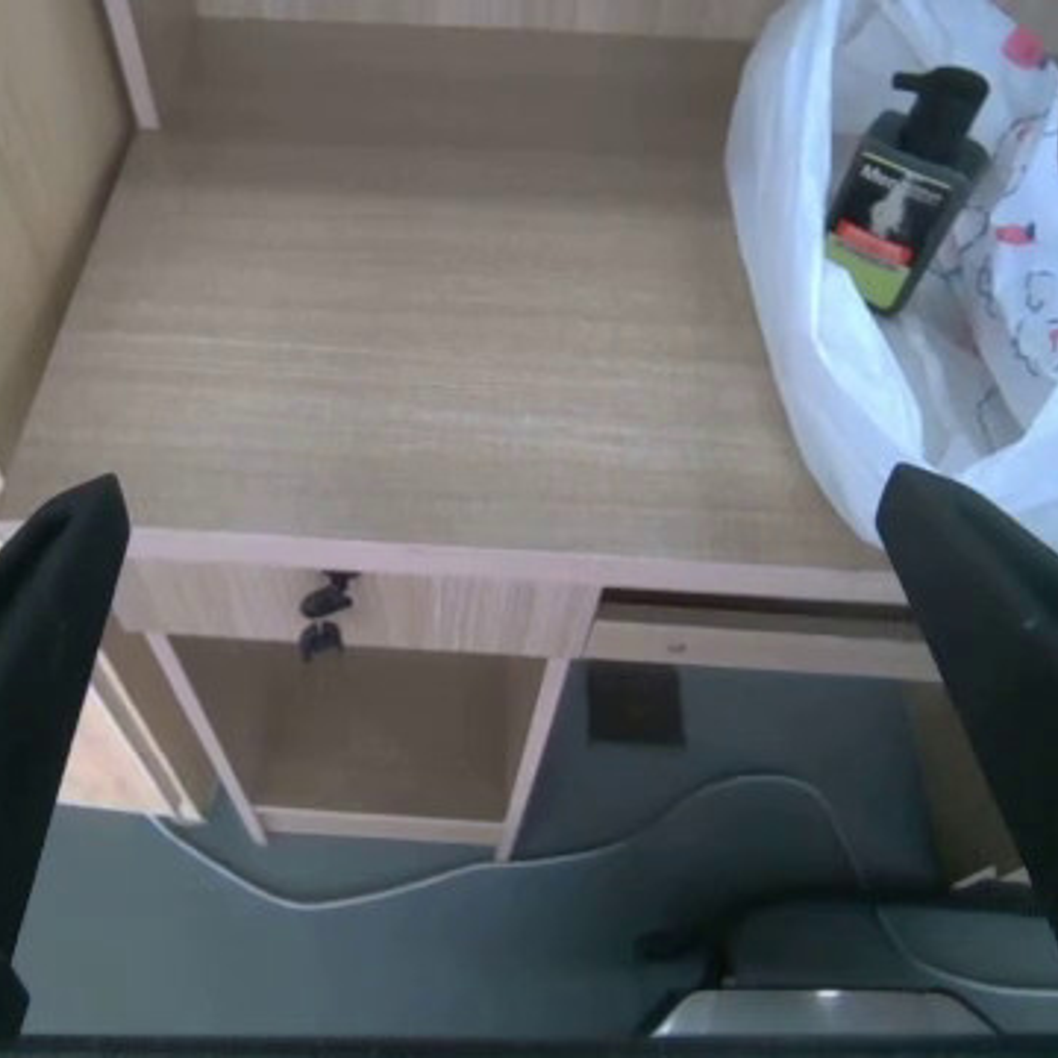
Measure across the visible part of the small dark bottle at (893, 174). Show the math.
Real size: about 5.9 cm
Opposite edges: (857, 155), (958, 209)
Size in the image = sqrt((958 - 857)^2 + (209 - 155)^2) = 115 px
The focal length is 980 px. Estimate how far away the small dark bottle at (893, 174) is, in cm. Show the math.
Distance from the camera = focal length * real size / size in the image = 980 * 5.9 / 115 = 50.3 cm
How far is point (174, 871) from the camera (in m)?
1.098
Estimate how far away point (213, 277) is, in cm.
58.7
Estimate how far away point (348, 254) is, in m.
0.600
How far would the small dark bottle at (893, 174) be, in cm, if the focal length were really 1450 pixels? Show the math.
Distance from the camera = focal length * real size / size in the image = 1450 * 5.9 / 115 = 74.4 cm
